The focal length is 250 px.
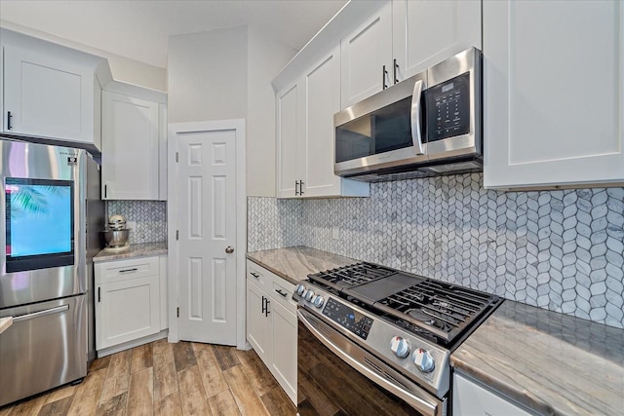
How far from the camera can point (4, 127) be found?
5.90 ft

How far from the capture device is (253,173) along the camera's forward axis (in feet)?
7.95

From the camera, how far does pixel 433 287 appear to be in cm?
126

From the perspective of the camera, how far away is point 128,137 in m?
2.51

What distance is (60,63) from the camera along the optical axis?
6.58 feet

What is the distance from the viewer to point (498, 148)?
88 cm

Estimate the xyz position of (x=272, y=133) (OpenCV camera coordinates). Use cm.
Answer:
(-41, -76, 254)

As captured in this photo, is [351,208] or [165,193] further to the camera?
[165,193]

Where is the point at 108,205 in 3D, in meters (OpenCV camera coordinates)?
(-2.23, -0.03, 2.71)

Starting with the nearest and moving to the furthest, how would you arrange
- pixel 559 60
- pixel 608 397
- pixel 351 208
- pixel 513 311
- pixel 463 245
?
pixel 608 397 → pixel 559 60 → pixel 513 311 → pixel 463 245 → pixel 351 208

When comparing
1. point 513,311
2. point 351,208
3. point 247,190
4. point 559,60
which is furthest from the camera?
point 247,190

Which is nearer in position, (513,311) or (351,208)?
(513,311)

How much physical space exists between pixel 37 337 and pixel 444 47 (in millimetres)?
3058

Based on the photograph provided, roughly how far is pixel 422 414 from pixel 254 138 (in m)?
2.31

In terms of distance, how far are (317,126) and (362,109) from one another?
1.83 feet

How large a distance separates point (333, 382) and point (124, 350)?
227cm

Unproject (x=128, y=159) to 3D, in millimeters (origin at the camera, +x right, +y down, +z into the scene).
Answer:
(-1882, -499, 2521)

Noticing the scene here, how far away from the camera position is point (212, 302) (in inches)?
94.0

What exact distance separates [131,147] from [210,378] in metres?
2.31

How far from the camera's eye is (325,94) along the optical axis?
1.81 metres

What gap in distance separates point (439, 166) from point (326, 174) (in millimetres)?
826

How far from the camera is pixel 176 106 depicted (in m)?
2.45

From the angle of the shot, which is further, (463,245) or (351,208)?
(351,208)
